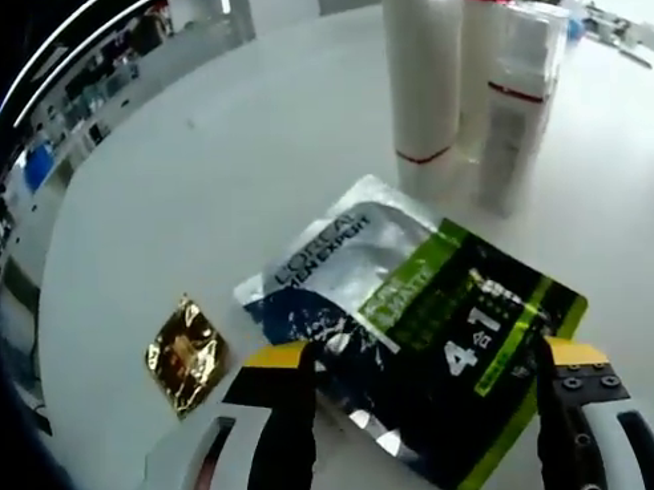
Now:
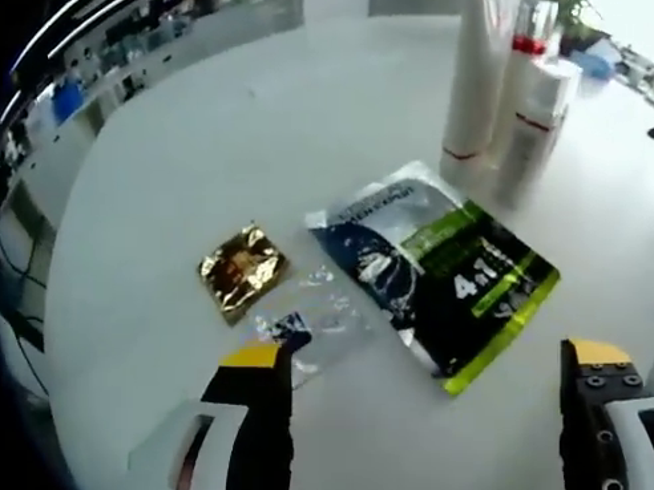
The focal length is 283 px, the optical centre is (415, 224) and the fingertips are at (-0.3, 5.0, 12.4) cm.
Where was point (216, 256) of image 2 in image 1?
[158, 344]
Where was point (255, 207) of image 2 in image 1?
[199, 268]
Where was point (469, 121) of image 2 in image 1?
[423, 109]
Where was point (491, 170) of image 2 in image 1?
[468, 165]
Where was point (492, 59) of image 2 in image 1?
[438, 15]
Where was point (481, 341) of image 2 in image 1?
[495, 429]
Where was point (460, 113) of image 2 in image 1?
[407, 99]
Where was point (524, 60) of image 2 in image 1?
[487, 10]
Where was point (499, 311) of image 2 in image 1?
[512, 377]
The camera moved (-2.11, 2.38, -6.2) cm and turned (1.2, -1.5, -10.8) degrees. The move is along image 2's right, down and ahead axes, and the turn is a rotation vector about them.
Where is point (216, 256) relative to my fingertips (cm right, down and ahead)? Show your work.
Match in image 1: (158, 344)
Lens distortion: too large to triangulate
Depth by eye ~ 17.5 cm
Right of the camera ~ -15.3 cm
Down from the camera ~ 2.5 cm
Offset = (right, down, depth) - fingertips = (-15.3, 2.5, 17.5) - (-0.3, 5.0, 12.4) = (-15.0, -2.5, 5.1) cm
Between the fingers? no
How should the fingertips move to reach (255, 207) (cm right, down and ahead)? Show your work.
Match in image 1: (199, 268)
Lens distortion: too large to triangulate
Depth by eye ~ 21.1 cm
Right of the camera ~ -13.5 cm
Down from the camera ~ -1.4 cm
Offset = (right, down, depth) - fingertips = (-13.5, -1.4, 21.1) - (-0.3, 5.0, 12.4) = (-13.2, -6.4, 8.7) cm
Between the fingers? no
